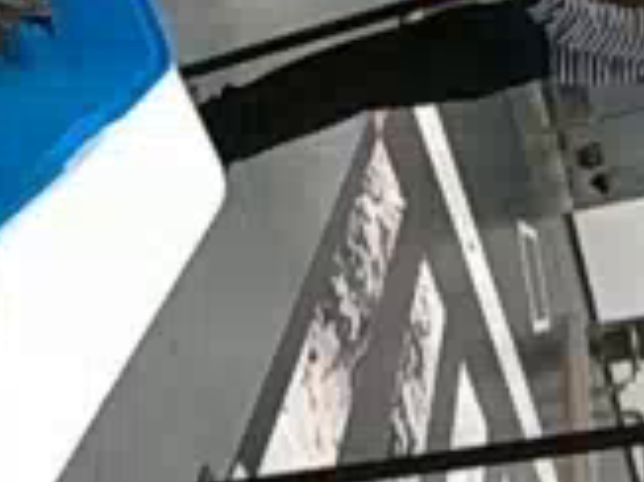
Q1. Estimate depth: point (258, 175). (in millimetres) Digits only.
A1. 2901

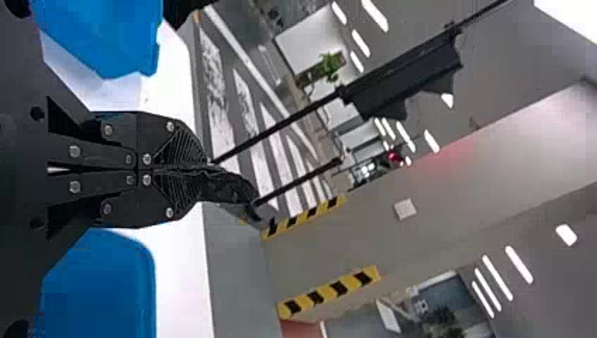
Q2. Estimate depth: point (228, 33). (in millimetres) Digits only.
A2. 5266

